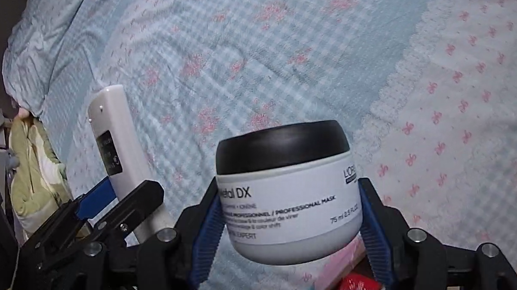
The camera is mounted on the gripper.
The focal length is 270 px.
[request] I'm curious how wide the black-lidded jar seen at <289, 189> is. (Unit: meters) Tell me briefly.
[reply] To fit around the black-lidded jar seen at <289, 189>, the fingers should spread 0.053 m.
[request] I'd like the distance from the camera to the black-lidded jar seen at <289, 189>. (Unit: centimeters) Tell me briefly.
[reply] Measured from the camera, the black-lidded jar seen at <289, 189> is 8.6 cm away.
